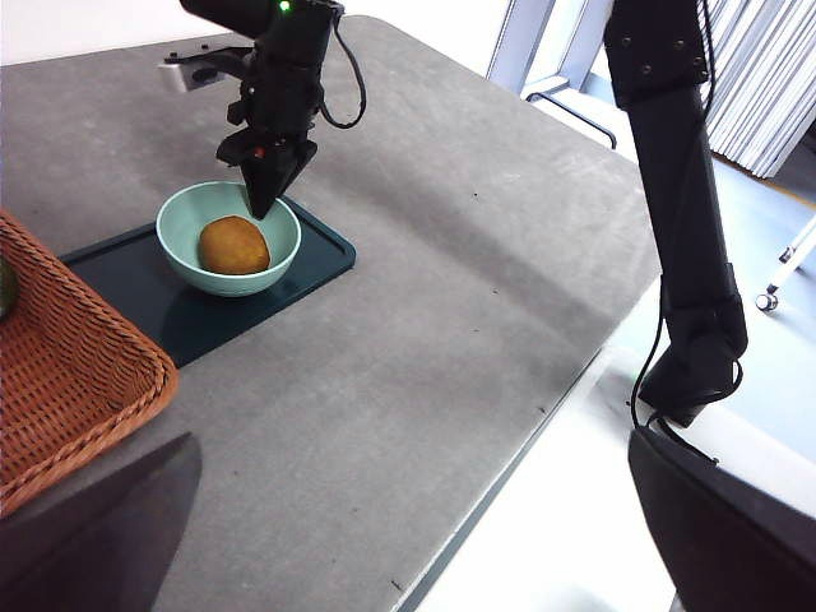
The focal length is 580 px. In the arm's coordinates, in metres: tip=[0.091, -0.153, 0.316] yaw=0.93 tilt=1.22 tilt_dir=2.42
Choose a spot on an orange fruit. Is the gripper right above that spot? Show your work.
Orange fruit: at (233, 246)
Where the gripper would land: below the picture
Error right in the picture ≈ -0.120 m
Error up in the picture ≈ 0.358 m
Picture right, in the arm's axes = (cos(yaw), sin(yaw)) = (cos(0.93), sin(0.93)) = (0.598, 0.802)
Picture up, in the arm's axes = (-sin(yaw), cos(yaw)) = (-0.802, 0.598)
Move = error right * picture right + error up * picture up = -0.120 * (0.598, 0.802) + 0.358 * (-0.802, 0.598) = (-0.359, 0.118) m
Target = tip + move = (0.091, -0.153) + (-0.359, 0.118) = (-0.268, -0.035) m
Length of the move = sqrt((-0.359)^2 + 0.118^2) = 0.378 m
Lined up (within 0.02 m)? 0.378 >= 0.02, so no
